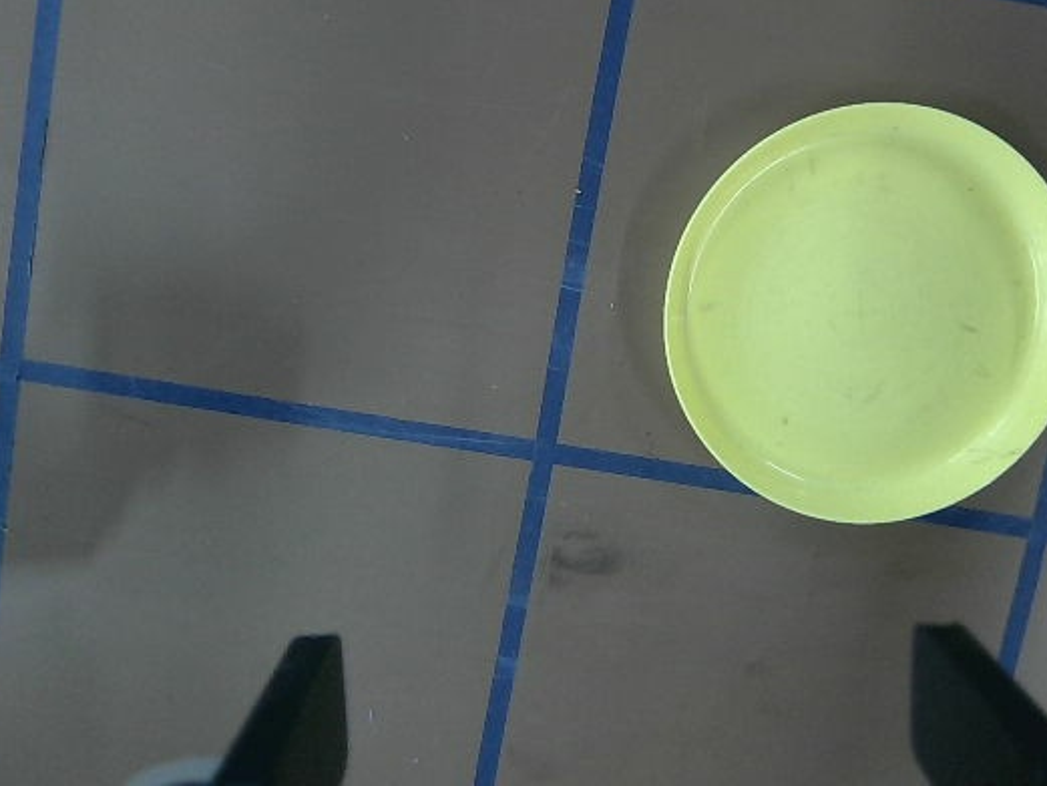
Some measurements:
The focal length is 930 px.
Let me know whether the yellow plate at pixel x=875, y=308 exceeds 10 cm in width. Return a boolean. True
